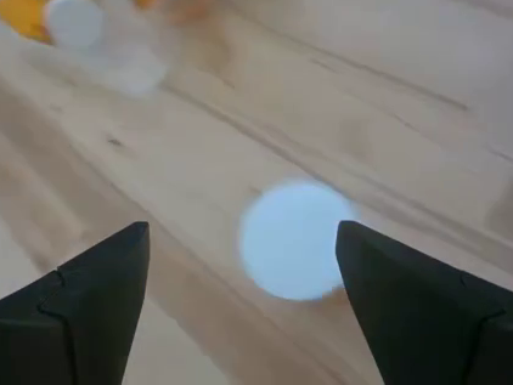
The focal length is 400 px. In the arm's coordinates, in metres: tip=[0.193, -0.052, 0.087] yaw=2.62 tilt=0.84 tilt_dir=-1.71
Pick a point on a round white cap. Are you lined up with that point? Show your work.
Round white cap: pixel (291, 221)
Going straight down, the gripper lands at: (281, 261)
Offset right in the picture ≈ 0.005 m
Offset up in the picture ≈ 0.016 m
Picture right, in the arm's axes = (cos(yaw), sin(yaw)) = (cos(2.62), sin(2.62)) = (-0.867, 0.498)
Picture up, in the arm's axes = (-sin(yaw), cos(yaw)) = (-0.498, -0.867)
Move = offset right · picture right + offset up · picture up = 0.005 · (-0.867, 0.498) + 0.016 · (-0.498, -0.867) = (-0.012, -0.011) m
New position = tip + move = (0.193, -0.052) + (-0.012, -0.011) = (0.181, -0.063) m
Length of the move = √((-0.012)² + (-0.011)²) = 0.016 m
Lined up (within 0.02 m)? 0.016 < 0.02, so yes
